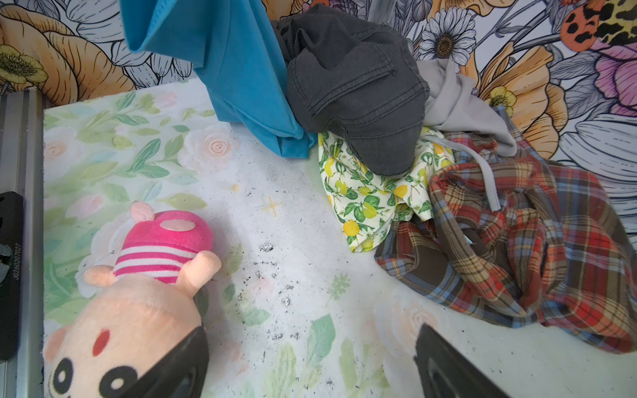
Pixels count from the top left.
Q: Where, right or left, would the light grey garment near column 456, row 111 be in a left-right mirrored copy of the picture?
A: left
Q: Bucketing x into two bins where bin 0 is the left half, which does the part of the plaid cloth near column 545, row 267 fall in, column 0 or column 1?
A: column 1
